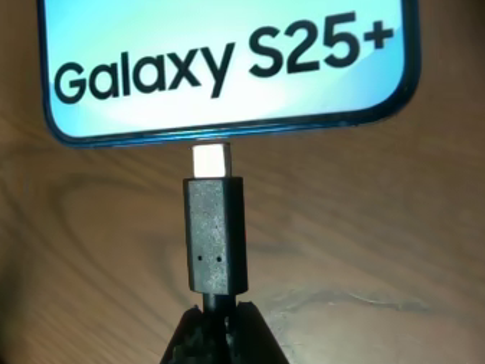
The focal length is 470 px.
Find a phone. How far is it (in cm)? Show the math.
Pixel: (230, 25)
Edge pixels: (40, 34), (417, 17)
Span in the image = sqrt((417 - 40)^2 + (34 - 17)^2) = 377 px
True span: about 6.5 cm
Distance from the camera = focal length * true span / span in the image = 470 * 6.5 / 377 = 8.1 cm
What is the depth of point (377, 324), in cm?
25.3
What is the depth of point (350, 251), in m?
0.266
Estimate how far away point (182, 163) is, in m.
0.328
